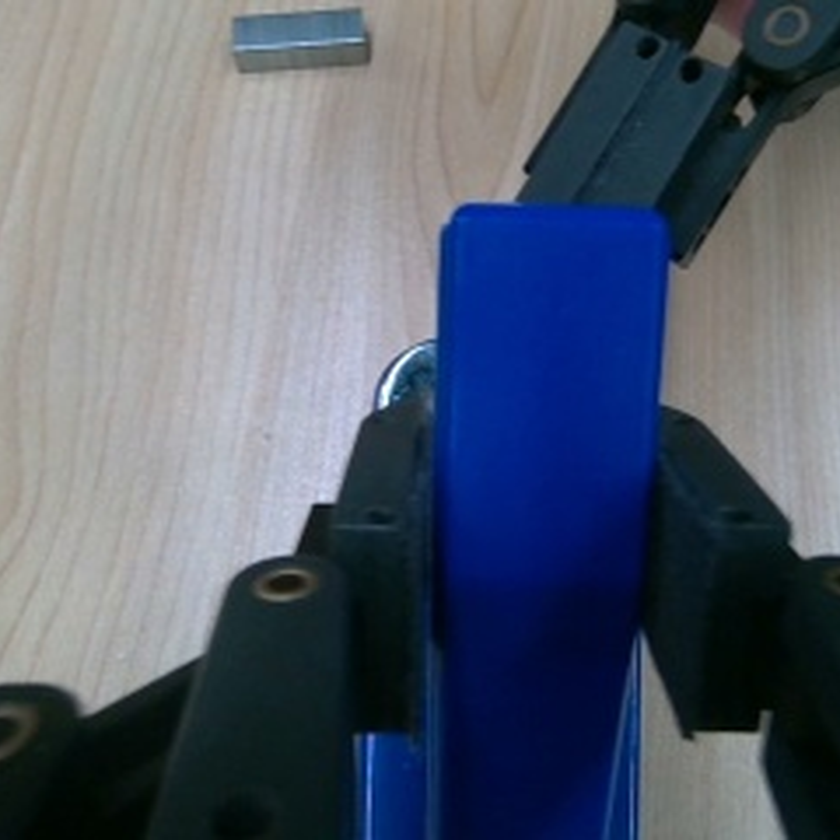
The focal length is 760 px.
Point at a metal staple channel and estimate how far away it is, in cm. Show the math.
Pixel: (302, 40)
Edges: (235, 44), (368, 36)
Size in the image = sqrt((368 - 235)^2 + (44 - 36)^2) = 133 px
True size ≈ 3.5 cm
Depth = focal length * true size / size in the image = 760 * 3.5 / 133 = 20.0 cm
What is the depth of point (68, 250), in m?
0.189
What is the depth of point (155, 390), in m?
0.176
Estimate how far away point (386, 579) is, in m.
0.065
